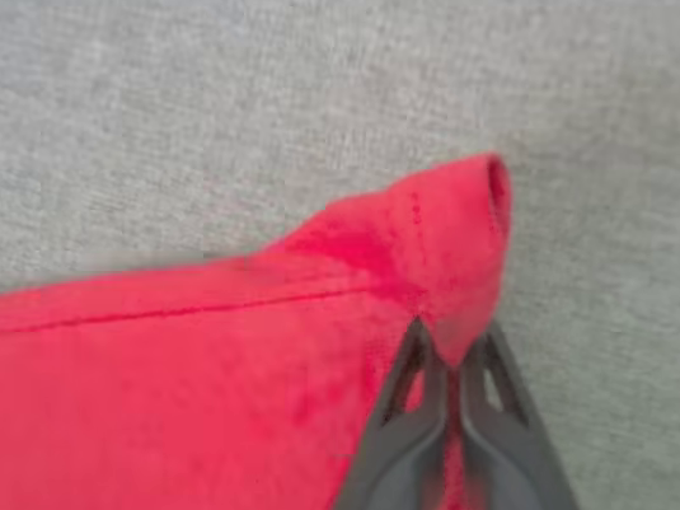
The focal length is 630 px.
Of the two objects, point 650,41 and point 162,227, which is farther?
point 162,227

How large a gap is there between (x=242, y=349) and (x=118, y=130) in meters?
0.06

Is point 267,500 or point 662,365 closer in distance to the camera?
point 662,365

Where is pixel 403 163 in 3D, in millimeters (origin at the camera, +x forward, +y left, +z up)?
(144, -15, 21)

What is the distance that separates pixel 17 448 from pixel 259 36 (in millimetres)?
118

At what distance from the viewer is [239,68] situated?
0.508 ft

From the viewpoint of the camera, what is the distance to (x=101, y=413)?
0.16 m

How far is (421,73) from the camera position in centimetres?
14.4

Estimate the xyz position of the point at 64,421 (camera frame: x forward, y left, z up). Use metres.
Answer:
(0.163, 0.067, -0.041)

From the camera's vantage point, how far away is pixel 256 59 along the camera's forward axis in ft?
0.51

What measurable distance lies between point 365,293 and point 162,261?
2.02 inches

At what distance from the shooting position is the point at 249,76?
15.4cm

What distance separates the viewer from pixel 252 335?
0.491 feet

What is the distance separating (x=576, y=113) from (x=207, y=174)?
0.09 meters

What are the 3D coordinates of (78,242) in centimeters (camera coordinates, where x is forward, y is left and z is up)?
(16.3, 6.3, 0.3)

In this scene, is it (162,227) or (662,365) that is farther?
(162,227)

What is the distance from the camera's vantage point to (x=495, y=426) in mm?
76

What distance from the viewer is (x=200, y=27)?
0.16 meters

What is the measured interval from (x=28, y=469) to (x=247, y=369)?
0.06 m

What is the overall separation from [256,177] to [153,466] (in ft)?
0.24

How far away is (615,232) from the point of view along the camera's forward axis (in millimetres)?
131
